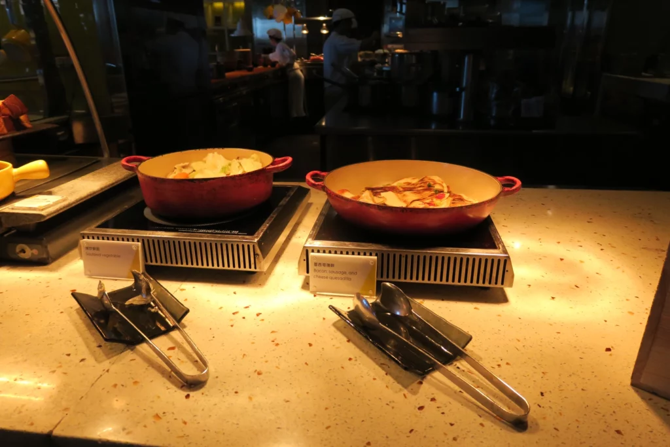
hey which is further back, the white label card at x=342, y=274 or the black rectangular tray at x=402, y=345 The white label card is deeper.
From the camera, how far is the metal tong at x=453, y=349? It's roughly 33.4 inches from the lens.
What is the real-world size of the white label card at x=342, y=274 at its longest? 4.2 inches.
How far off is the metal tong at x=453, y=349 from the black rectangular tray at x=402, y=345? The distance is about 2.8 inches.
